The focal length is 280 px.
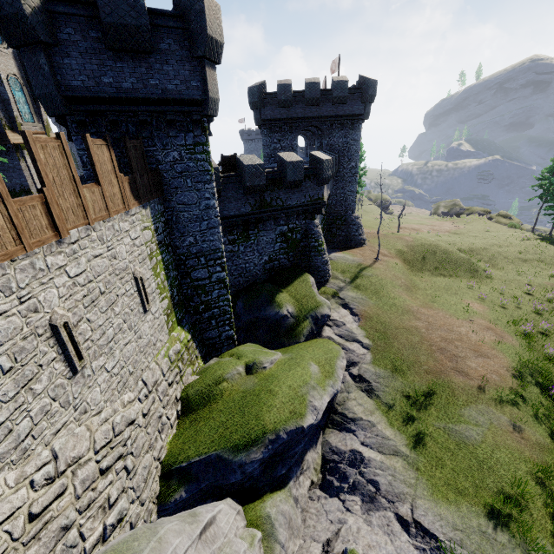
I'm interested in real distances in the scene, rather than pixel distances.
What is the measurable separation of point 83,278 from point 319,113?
26.4 meters

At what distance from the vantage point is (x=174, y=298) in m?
12.7

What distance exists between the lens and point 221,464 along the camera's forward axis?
9.56 meters

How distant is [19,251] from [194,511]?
284 inches

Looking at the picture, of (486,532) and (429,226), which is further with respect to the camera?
(429,226)

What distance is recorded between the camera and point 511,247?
33.6 metres

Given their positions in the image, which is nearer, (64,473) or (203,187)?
(64,473)

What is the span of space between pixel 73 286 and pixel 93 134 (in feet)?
21.5

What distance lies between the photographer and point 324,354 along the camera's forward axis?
15.5 metres

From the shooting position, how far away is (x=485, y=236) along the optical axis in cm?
3806

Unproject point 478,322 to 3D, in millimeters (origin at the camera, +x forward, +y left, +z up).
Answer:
(18785, -13584, -3074)

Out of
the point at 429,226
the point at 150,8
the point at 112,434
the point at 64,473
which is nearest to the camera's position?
the point at 64,473

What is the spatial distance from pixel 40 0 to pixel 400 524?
765 inches

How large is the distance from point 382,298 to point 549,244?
95.0 feet

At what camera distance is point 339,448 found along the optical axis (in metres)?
12.8

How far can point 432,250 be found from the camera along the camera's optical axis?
29.8 metres

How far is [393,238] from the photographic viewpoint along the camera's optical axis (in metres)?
32.8

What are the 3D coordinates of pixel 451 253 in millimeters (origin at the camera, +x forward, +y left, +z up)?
(29361, -18483, 2443)

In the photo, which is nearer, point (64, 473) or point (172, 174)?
point (64, 473)

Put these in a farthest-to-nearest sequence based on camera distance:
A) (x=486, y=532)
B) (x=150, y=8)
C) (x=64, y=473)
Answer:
(x=150, y=8) → (x=486, y=532) → (x=64, y=473)

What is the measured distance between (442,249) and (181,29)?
1168 inches

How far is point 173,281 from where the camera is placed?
12695 millimetres

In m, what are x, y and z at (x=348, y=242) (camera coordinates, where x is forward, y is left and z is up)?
(30.86, -7.95, 3.82)
